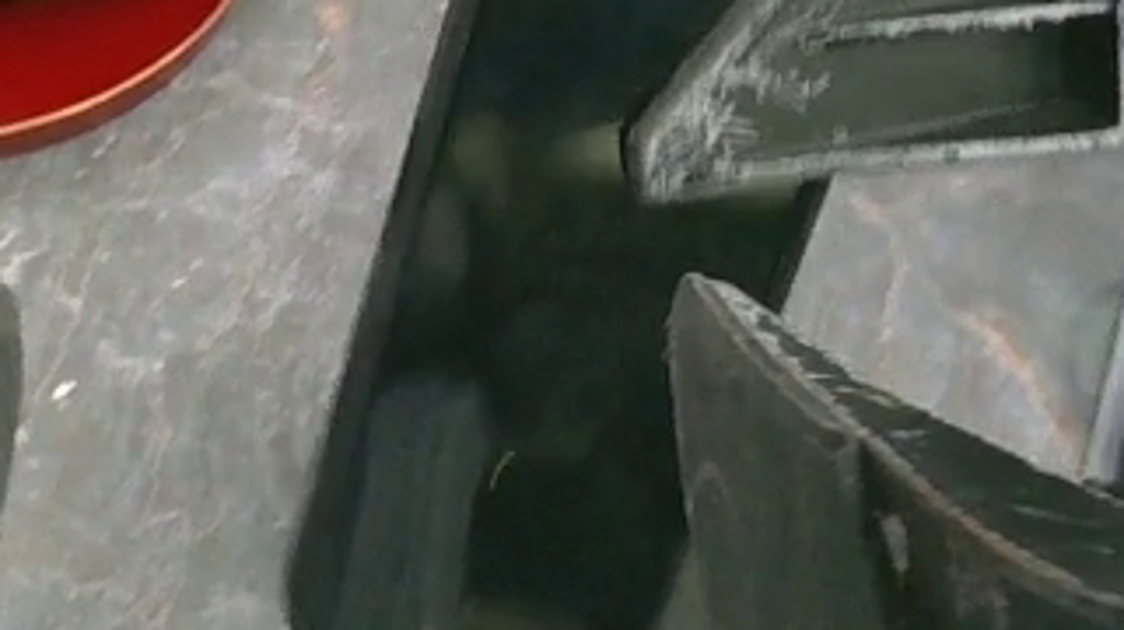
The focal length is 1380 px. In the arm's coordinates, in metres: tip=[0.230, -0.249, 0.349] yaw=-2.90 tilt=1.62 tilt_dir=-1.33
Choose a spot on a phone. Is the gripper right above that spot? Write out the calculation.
Phone: at (537, 285)
Going straight down, the gripper lands: below the image
Gap right in the image ≈ 0.034 m
Gap up in the image ≈ 0.053 m
Image right, in the arm's axes = (cos(yaw), sin(yaw)) = (cos(-2.90), sin(-2.90)) = (-0.971, -0.239)
Image up, in the arm's axes = (-sin(yaw), cos(yaw)) = (0.239, -0.971)
Move = gap right × image right + gap up × image up = 0.034 × (-0.971, -0.239) + 0.053 × (0.239, -0.971) = (-0.020, -0.060) m
Goal = tip + move = (0.230, -0.249) + (-0.020, -0.060) = (0.210, -0.309) m
Length of the move = √((-0.020)² + (-0.060)²) = 0.063 m
Lined up (within 0.02 m)? 0.063 ≥ 0.02, so no
